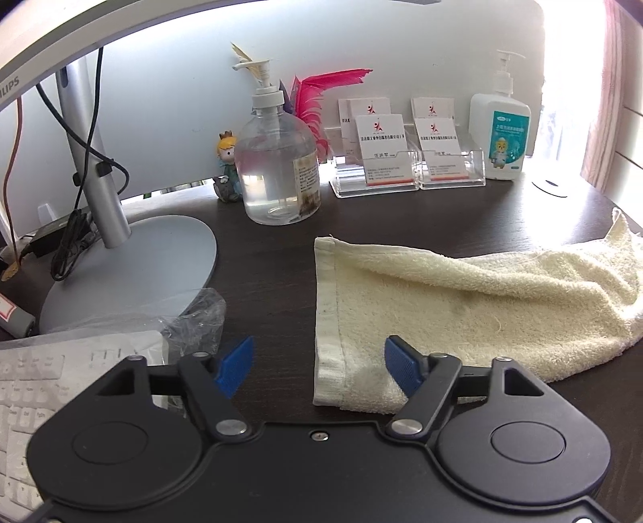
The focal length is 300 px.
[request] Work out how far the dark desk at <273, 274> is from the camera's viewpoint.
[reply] 23.9cm
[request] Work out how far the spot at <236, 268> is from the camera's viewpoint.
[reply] 24.7cm
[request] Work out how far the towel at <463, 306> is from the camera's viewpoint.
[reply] 19.3cm
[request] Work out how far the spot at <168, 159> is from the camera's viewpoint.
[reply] 33.7cm
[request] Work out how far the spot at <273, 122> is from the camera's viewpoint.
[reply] 25.2cm
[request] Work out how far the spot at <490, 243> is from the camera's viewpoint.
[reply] 25.2cm
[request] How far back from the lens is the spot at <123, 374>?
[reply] 7.7cm
